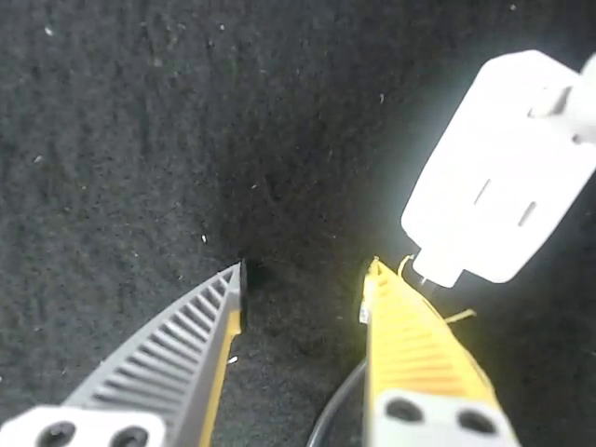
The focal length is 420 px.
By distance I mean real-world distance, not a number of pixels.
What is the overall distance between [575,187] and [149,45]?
109 mm

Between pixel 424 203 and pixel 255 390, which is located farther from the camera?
pixel 255 390

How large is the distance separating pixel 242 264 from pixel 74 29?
75mm

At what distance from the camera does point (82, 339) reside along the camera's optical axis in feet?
0.428

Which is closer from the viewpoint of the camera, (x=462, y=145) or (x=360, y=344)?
(x=462, y=145)

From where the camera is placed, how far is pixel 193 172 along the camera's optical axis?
4.62 inches

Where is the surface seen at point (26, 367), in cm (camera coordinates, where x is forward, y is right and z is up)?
(13.4, -8.2, -4.7)

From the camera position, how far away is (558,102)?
0.313 ft

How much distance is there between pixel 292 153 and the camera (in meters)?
0.117

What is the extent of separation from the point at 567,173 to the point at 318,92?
0.207ft

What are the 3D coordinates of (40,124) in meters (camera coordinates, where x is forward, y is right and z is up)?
(0.112, -0.065, 0.025)

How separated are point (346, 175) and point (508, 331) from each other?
0.074m

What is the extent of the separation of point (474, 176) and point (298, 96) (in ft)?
0.161

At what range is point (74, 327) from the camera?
0.129 m

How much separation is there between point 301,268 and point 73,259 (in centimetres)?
6.6

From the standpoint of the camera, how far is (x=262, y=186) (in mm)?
119

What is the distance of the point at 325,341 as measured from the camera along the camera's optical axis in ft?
0.438

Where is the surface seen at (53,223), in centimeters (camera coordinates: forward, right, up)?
(12.0, -6.6, -0.2)

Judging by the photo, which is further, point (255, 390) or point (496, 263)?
point (255, 390)

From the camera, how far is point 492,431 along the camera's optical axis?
0.068 metres

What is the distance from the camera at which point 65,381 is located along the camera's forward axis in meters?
0.135
